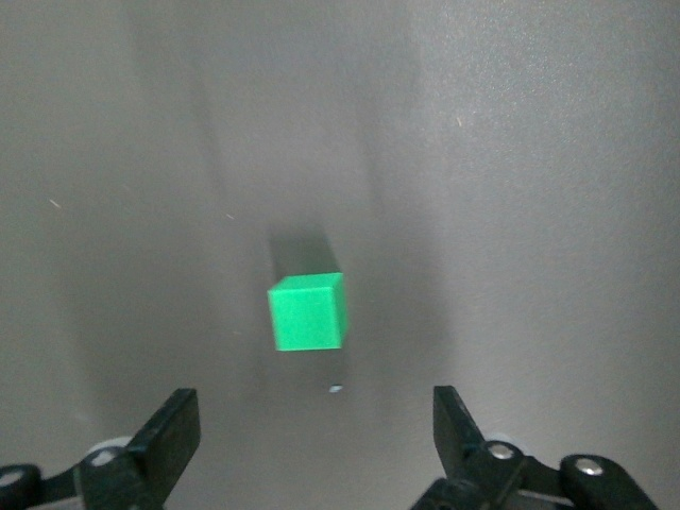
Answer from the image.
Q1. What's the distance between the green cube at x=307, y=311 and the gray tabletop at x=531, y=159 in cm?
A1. 14.6

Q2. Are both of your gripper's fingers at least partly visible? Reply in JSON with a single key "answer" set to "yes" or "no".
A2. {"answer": "yes"}

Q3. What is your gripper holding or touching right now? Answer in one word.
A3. Nothing

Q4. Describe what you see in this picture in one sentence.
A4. A small green cube sits on a plain gray surface, with two black gripper fingers visible at the bottom left and bottom right.

